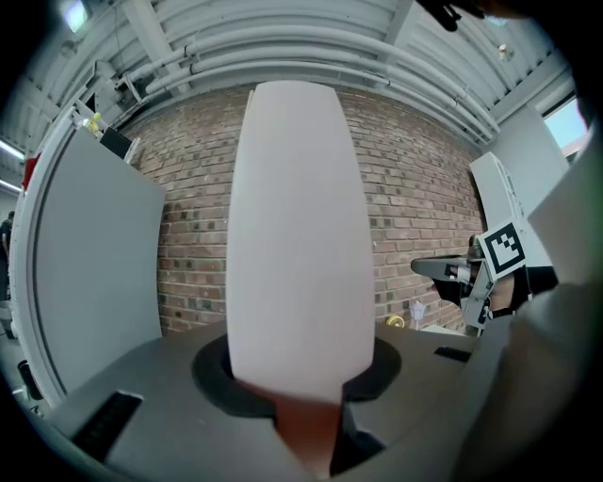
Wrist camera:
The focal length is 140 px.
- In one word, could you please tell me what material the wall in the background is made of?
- Brick
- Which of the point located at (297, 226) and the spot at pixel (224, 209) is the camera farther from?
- the spot at pixel (224, 209)
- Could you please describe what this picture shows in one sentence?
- A wide-angle gripper camera view shows a tall, pale, smooth object close in front of the camera, with a brick wall behind it and another gripper-like device on the right.
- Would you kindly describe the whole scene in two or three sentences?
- The view is through a fisheye lens in an indoor space with a brick wall and white pipes running below a white ceiling. A tall, pale object fills the middle, and a large grey panel stands on the left. On the right is a gripper-like device bearing a black and white square marker.
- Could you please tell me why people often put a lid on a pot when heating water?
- A lid traps heat and steam, so the water boils faster.
